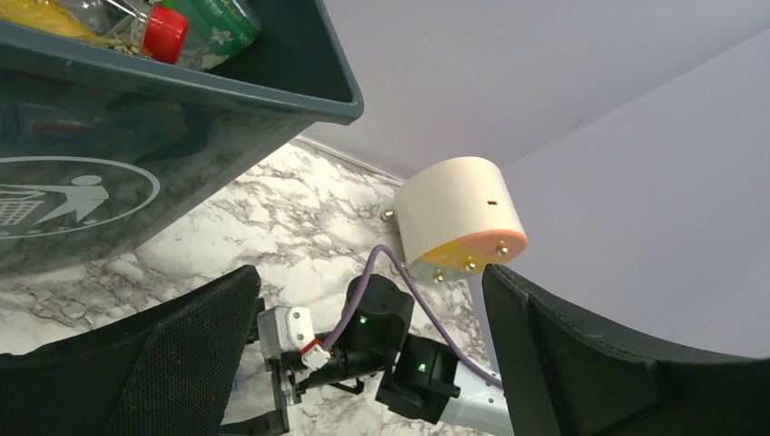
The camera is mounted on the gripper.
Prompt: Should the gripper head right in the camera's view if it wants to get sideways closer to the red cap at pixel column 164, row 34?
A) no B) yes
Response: A) no

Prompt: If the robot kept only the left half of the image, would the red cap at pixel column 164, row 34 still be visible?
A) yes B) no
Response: A) yes

